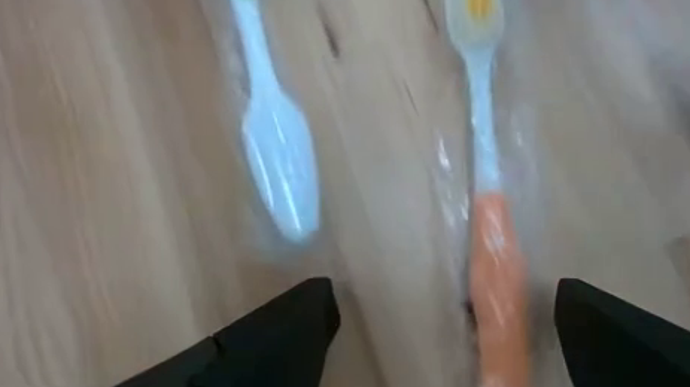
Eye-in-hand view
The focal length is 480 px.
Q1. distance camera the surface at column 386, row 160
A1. 0.098 m.

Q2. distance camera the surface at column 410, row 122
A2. 0.099 m.

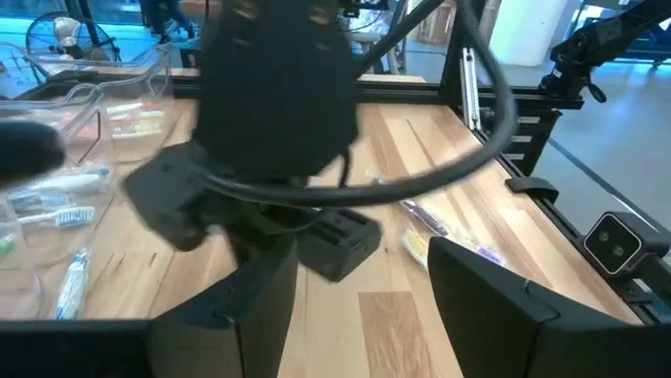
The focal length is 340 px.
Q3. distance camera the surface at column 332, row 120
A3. 0.134 m.

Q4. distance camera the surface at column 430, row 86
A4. 0.687 m.

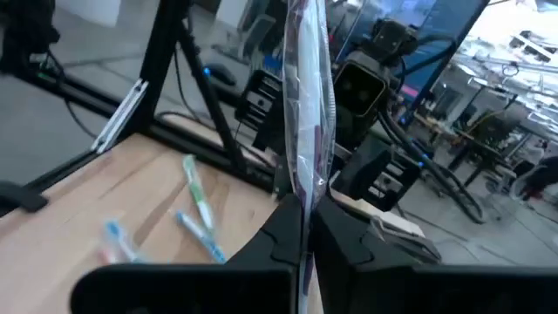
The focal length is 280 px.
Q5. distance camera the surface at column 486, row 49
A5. 4.011 m.

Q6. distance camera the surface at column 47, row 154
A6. 1.532 m.

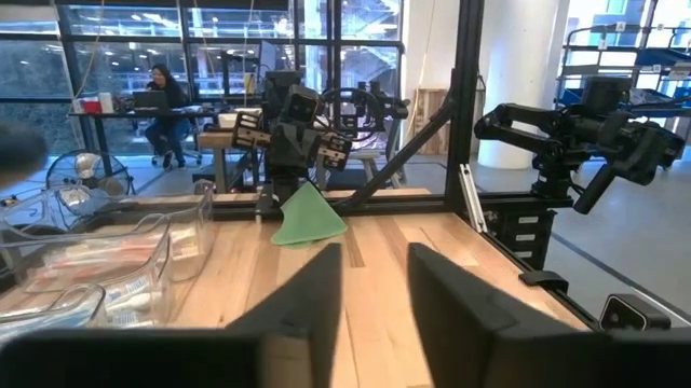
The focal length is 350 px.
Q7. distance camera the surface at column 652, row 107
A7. 4.289 m.

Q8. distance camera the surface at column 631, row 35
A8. 4.149 m.

